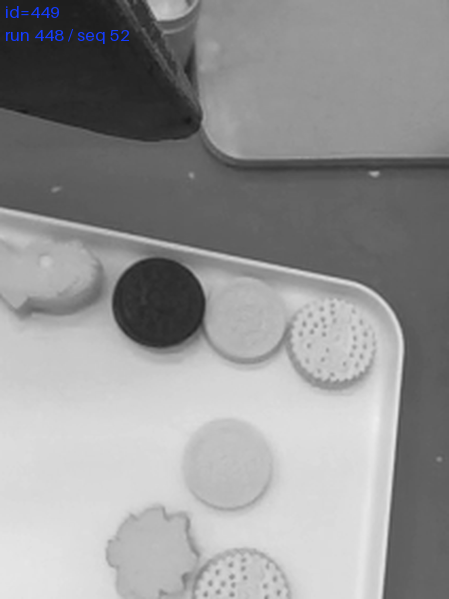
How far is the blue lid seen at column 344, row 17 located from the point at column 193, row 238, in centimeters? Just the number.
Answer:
17.1
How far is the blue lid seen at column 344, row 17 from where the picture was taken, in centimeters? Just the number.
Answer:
51.2
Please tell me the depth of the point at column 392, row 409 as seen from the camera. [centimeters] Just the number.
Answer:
43.4
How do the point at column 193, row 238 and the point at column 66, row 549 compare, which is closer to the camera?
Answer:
point at column 66, row 549
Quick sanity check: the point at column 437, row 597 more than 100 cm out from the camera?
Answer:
no
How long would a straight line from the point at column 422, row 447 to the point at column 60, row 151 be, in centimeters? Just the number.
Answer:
24.9
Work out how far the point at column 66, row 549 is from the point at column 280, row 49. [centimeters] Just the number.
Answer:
30.2
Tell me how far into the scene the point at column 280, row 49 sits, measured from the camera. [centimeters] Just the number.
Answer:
49.7
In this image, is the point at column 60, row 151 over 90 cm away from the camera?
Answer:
no
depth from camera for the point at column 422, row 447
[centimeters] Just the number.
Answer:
44.2
